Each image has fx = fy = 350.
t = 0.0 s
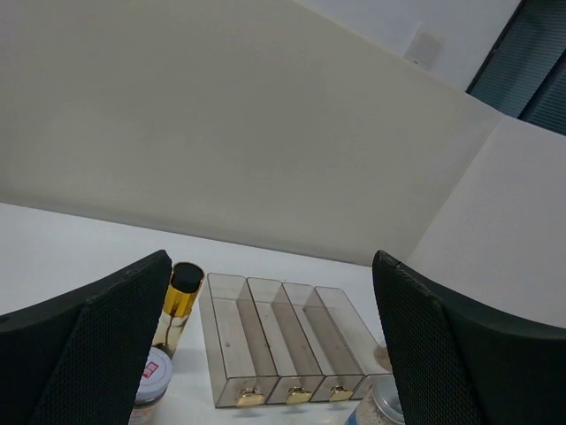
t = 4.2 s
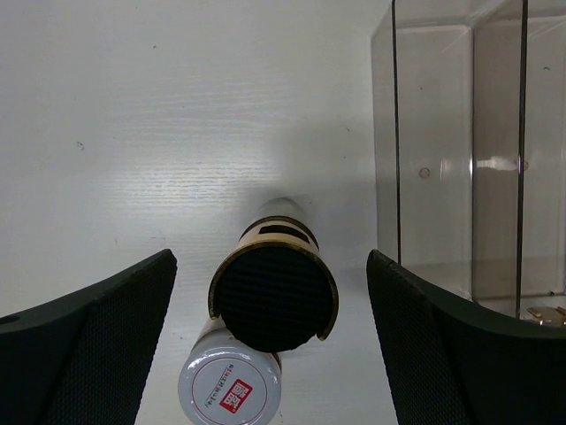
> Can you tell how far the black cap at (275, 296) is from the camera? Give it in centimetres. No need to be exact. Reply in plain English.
The black cap at (275, 296) sits about 12 cm away.
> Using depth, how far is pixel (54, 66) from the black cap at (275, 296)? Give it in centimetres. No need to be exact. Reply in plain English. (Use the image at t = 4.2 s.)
~28 cm
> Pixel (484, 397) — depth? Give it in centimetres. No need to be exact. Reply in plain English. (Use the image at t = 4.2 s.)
It's about 6 cm away.
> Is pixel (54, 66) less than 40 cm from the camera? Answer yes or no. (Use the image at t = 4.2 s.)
yes
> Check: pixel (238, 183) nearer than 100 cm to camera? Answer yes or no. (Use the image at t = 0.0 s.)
yes
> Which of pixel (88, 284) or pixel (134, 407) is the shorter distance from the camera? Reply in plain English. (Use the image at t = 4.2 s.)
pixel (134, 407)
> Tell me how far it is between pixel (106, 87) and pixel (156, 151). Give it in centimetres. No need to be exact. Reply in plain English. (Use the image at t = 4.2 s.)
About 6 cm, straight-line.
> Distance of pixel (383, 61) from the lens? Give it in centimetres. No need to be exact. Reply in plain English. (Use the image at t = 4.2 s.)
Roughly 27 cm.
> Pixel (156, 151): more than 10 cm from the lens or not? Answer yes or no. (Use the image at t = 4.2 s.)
yes
